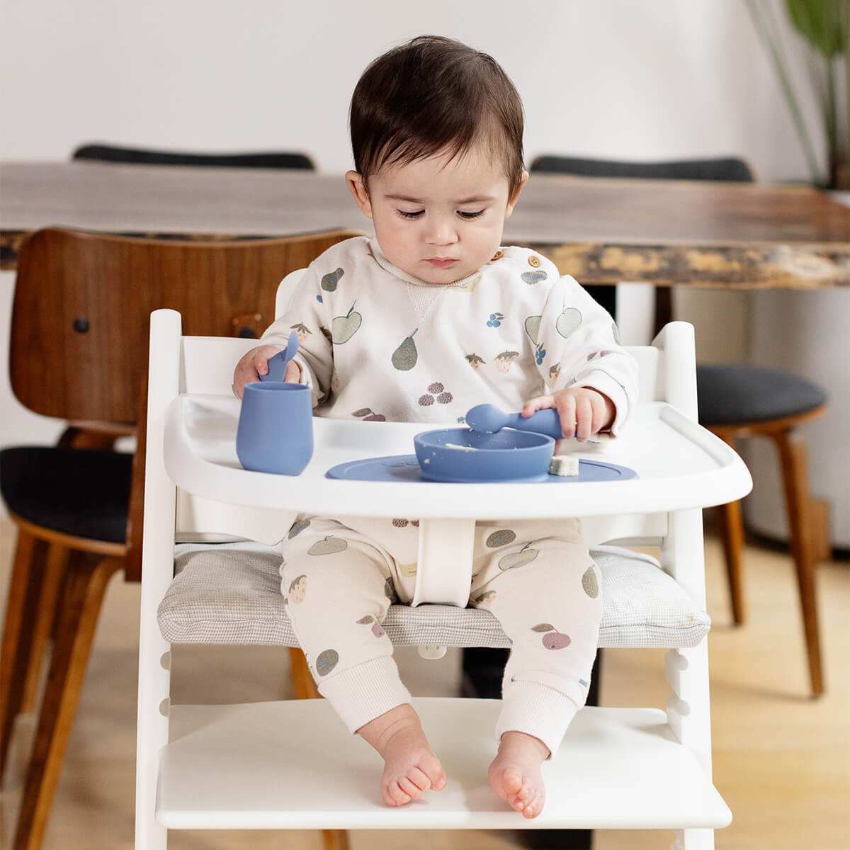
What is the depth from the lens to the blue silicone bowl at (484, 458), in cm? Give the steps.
Edges: (415, 454), (553, 454)
Physical span across the view ≈ 9.9 cm
Span in the image = 553 − 415 = 138 px
Focal length ≈ 2720 px
Depth = focal length × physical span ÷ span in the image = 2720 × 9.9 ÷ 138 = 195.1 cm
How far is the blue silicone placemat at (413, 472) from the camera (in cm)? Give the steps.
Edges: (333, 467), (637, 474)
Physical span across the view ≈ 22.3 cm
Span in the image = √((637 − 333)² + (474 − 467)²) = 304 px
Depth = focal length × physical span ÷ span in the image = 2720 × 22.3 ÷ 304 = 199.5 cm
